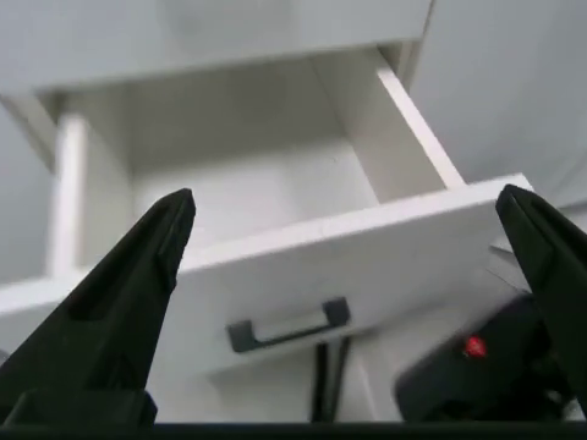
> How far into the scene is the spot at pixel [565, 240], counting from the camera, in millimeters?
approximately 97 mm
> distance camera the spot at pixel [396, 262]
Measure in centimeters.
approximately 32.4 cm
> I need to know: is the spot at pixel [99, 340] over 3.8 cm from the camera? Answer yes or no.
yes
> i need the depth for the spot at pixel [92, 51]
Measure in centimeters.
approximately 32.9 cm
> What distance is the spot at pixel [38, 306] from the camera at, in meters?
approximately 0.244 m
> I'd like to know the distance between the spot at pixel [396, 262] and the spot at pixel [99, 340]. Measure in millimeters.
approximately 276 mm
